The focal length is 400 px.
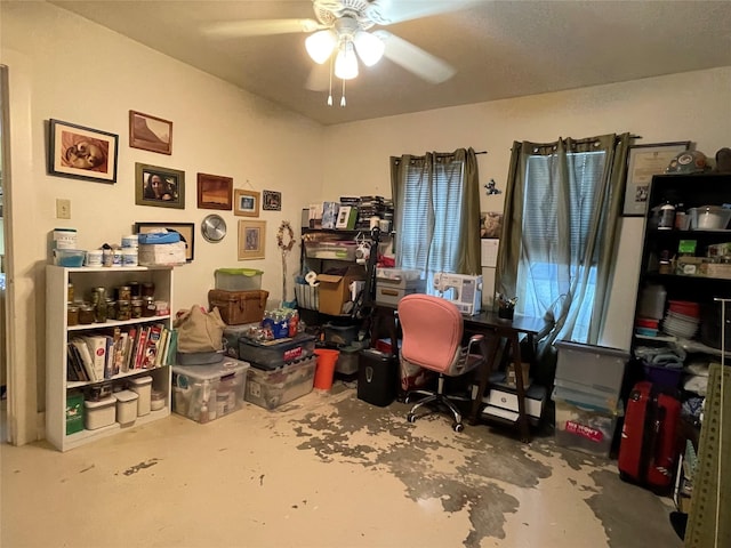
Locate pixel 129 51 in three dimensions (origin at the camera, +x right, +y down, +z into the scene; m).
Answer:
(-1.55, -1.46, 2.62)

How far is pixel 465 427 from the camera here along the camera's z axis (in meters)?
2.85

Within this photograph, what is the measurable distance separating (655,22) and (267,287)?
3360mm

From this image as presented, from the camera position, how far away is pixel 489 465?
236 centimetres

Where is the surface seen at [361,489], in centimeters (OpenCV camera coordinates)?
(-2, 111, 207)

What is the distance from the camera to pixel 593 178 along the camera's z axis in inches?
116

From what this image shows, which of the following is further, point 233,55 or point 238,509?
point 233,55

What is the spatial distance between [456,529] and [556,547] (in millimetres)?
429

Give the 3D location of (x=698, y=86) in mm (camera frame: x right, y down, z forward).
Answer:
(2174, -1227, 2611)

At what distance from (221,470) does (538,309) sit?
2.50 m

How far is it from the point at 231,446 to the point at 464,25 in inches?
109

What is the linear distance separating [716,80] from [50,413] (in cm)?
456

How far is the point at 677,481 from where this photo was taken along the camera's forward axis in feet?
6.68

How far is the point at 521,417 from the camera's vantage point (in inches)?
105

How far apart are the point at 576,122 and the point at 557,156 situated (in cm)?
29

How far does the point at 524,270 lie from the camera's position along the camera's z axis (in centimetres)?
322

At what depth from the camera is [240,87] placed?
3357mm

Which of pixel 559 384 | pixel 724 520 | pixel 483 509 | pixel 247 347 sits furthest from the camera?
pixel 247 347

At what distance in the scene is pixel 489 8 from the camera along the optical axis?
2.04 meters

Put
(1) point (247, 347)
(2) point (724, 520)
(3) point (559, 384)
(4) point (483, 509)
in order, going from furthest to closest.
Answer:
1. (1) point (247, 347)
2. (3) point (559, 384)
3. (4) point (483, 509)
4. (2) point (724, 520)

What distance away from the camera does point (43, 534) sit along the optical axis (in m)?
1.64

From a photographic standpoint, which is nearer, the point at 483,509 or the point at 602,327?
the point at 483,509

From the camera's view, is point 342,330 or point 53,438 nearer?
point 53,438
